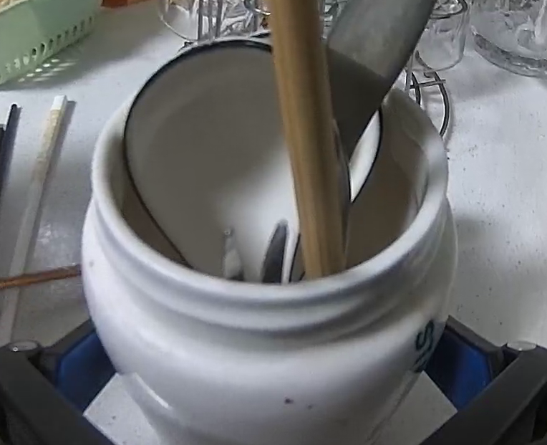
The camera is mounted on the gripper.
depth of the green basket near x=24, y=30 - 28.2 cm.
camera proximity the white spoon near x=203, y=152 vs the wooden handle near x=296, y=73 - The wooden handle.
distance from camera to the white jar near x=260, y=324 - 7.6 cm.
